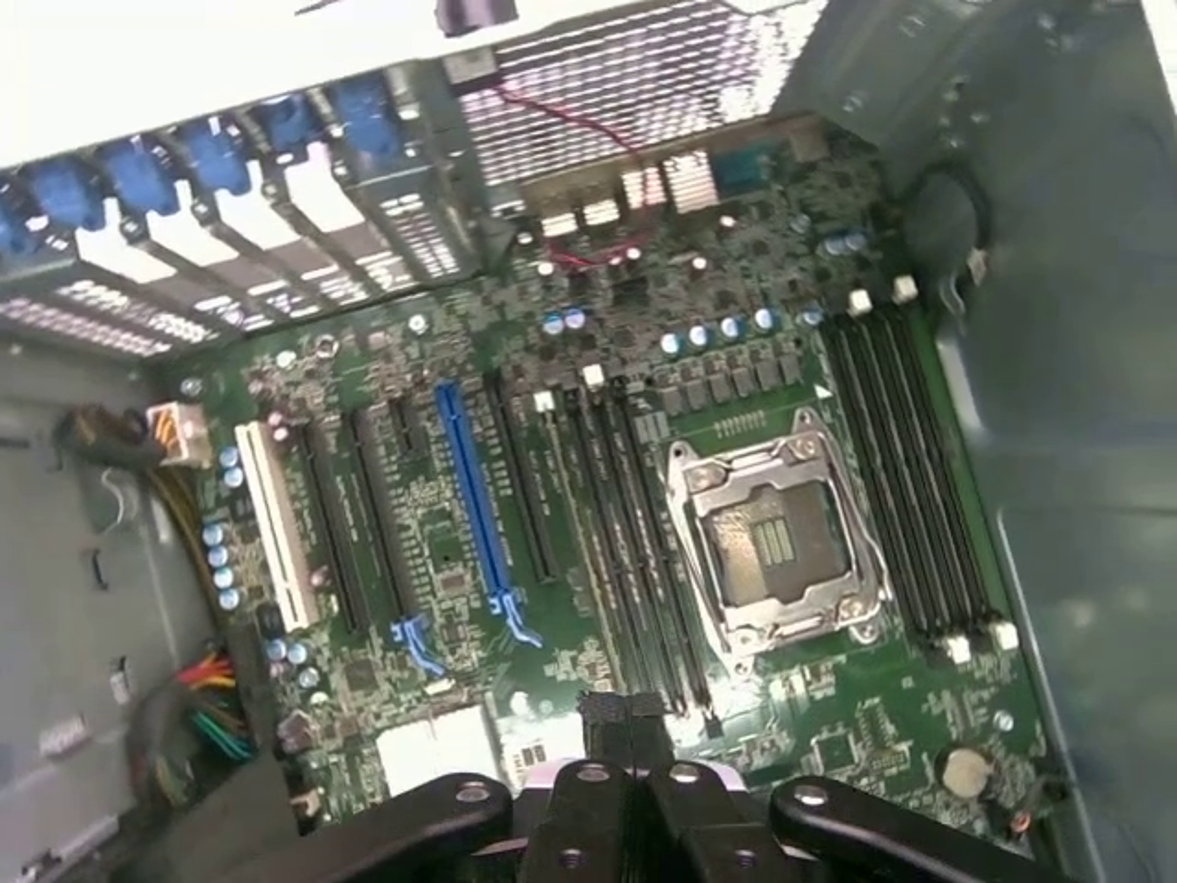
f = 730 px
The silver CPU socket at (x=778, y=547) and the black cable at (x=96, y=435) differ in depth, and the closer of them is the black cable.
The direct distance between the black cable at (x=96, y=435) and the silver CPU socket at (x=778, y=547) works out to 25.9 centimeters.
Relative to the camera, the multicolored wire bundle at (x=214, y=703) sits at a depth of 27.1 centimeters.
